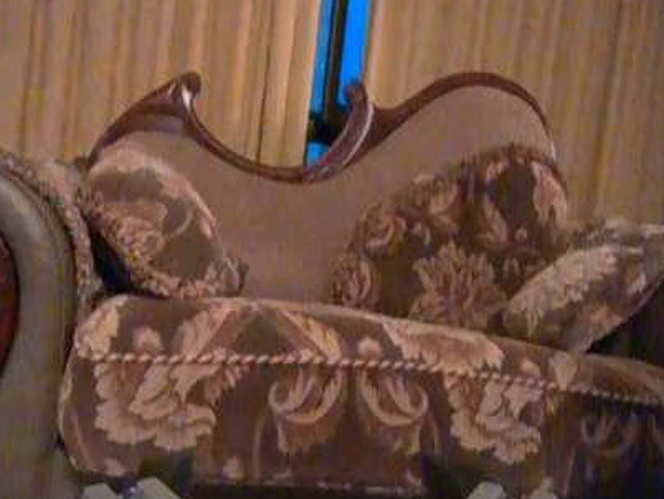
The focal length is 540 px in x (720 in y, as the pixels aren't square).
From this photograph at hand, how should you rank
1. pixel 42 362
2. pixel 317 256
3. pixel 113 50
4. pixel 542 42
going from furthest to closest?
pixel 542 42 > pixel 113 50 > pixel 317 256 > pixel 42 362

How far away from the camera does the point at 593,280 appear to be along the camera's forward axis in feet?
4.722

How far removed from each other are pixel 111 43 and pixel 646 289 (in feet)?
6.610

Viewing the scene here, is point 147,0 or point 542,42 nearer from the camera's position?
point 147,0

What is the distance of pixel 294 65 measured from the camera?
2382mm

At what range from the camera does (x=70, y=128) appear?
86.32 inches

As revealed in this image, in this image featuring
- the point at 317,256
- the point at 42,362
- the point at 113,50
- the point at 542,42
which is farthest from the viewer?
the point at 542,42

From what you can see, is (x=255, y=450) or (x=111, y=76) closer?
(x=255, y=450)

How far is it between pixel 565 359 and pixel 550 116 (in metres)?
1.850

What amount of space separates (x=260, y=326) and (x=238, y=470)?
0.185m

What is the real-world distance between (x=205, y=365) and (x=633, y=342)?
41.76 inches

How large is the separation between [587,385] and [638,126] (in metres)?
2.151

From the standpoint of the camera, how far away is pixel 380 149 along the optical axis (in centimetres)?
197.2

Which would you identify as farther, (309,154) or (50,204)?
(309,154)

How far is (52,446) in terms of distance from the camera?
2.848 feet

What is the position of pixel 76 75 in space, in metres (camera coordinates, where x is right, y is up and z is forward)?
(-1.068, 0.547, 2.183)

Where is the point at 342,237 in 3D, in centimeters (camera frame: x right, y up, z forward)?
(3.1, 2.9, 181.3)

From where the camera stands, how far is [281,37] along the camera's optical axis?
2.364 metres

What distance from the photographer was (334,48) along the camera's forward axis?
8.622ft

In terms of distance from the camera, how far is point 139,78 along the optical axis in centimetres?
224.3

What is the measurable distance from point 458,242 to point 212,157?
32.30 inches

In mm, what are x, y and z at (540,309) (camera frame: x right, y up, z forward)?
(553, -123, 1484)

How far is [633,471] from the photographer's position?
1.077 m
